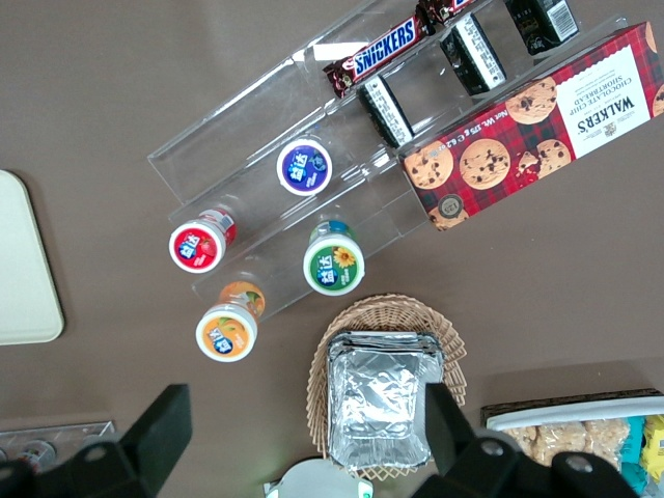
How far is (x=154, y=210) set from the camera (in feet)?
1.867

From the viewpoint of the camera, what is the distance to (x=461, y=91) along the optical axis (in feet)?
1.728

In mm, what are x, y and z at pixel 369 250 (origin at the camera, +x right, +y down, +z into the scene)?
(43, 6, 568)

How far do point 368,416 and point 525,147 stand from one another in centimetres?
41.6

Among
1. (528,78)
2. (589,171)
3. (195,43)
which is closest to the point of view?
(528,78)

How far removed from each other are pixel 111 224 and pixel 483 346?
1.898ft

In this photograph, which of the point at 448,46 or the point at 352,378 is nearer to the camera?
the point at 448,46

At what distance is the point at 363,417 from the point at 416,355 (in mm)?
121

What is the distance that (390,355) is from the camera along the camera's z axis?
56.9 centimetres

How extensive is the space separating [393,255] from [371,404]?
21.3 centimetres

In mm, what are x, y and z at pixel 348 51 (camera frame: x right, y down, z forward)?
(12, -240, 510)

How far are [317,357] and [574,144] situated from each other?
0.426 metres

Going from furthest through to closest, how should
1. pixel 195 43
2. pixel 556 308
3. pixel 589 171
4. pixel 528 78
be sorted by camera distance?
pixel 556 308, pixel 589 171, pixel 195 43, pixel 528 78

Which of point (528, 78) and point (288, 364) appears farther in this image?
point (288, 364)

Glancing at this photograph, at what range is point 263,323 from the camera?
2.038 feet

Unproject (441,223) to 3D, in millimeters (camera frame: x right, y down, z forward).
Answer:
(101, -22, 403)

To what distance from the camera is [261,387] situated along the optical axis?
65.8cm

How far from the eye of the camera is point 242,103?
0.528 metres

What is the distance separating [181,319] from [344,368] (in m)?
0.258

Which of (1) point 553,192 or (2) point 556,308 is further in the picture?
(2) point 556,308

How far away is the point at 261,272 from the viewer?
589mm

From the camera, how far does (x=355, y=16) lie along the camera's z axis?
503 mm

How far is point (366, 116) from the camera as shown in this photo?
53.4 cm
